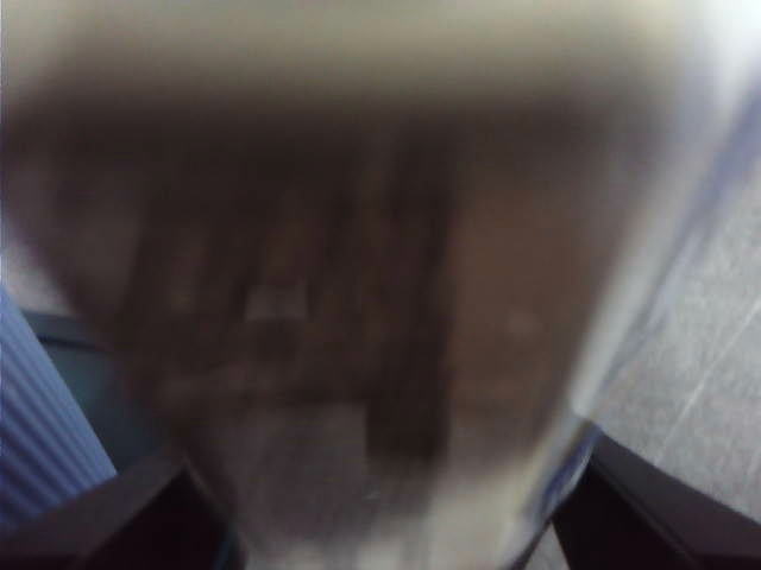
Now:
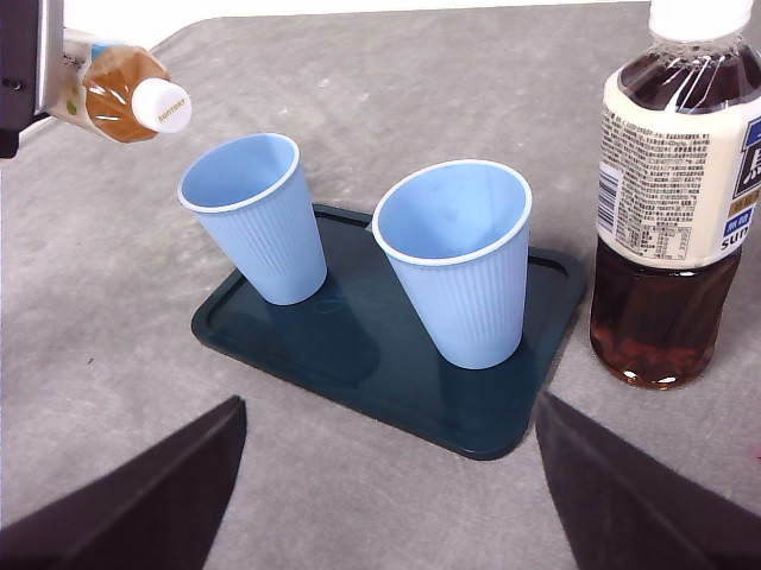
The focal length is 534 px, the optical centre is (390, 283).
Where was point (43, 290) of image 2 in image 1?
out of view
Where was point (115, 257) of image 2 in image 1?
out of view
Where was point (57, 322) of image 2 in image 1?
out of view
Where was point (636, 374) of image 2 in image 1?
out of view
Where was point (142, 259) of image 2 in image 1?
out of view
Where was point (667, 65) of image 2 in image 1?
out of view
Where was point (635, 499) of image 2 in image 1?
on the gripper
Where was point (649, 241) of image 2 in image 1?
out of view
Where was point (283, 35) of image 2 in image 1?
out of view
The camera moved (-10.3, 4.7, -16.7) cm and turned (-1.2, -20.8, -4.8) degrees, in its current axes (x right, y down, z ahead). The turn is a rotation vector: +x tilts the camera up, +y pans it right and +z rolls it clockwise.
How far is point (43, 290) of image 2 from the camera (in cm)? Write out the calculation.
In image 1: out of view, so can't triangulate
Depth ≈ 50.1 cm
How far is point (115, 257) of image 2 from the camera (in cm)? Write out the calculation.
In image 1: out of view, so can't triangulate
Depth ≈ 51.0 cm
